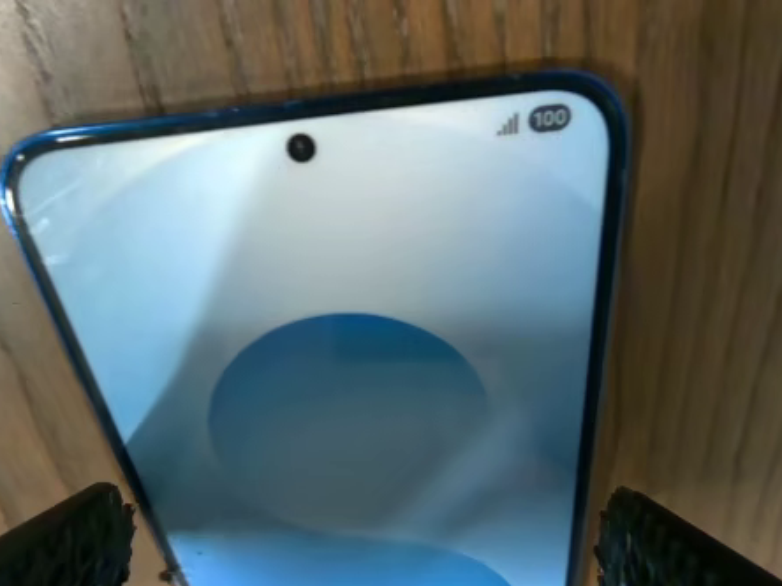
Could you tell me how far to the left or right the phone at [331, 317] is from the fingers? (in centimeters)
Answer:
It's 0.4 centimeters to the left.
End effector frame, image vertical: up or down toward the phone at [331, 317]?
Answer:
It's up.
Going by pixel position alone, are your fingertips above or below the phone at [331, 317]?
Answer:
The fingertips appear below the phone at [331, 317] in the image.
